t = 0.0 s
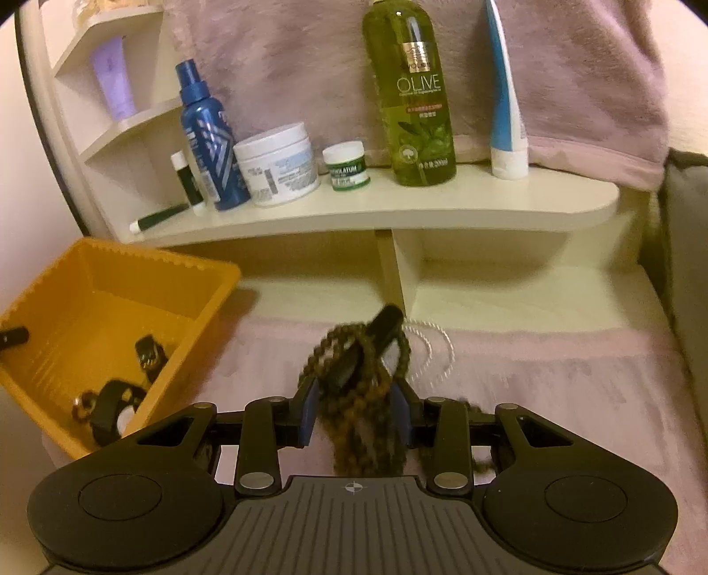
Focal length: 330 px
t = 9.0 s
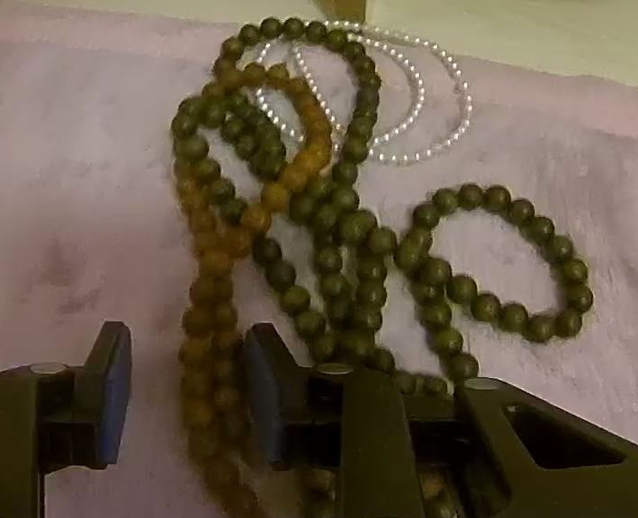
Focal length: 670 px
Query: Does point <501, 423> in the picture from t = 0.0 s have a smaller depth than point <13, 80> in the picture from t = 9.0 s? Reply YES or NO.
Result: YES
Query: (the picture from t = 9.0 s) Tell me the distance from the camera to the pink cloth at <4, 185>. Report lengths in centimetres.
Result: 20
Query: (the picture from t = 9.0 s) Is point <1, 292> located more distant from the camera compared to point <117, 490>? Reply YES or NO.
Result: YES
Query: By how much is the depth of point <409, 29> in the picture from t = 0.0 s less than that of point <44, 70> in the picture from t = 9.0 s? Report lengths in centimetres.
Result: 8
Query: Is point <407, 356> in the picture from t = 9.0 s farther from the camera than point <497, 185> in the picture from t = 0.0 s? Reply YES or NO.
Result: NO
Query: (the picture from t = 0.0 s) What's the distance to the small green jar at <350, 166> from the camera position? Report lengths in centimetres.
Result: 23
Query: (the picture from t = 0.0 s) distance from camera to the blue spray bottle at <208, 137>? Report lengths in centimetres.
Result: 24
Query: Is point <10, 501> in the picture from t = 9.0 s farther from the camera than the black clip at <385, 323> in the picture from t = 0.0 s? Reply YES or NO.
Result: NO
